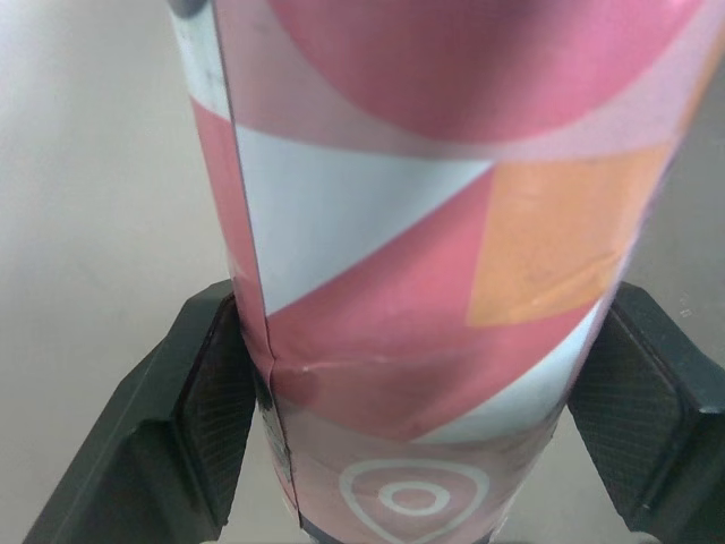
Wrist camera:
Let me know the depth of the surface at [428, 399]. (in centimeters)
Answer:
Around 5.7 cm.
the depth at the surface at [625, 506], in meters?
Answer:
Its depth is about 0.065 m.
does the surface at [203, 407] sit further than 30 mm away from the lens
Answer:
Yep
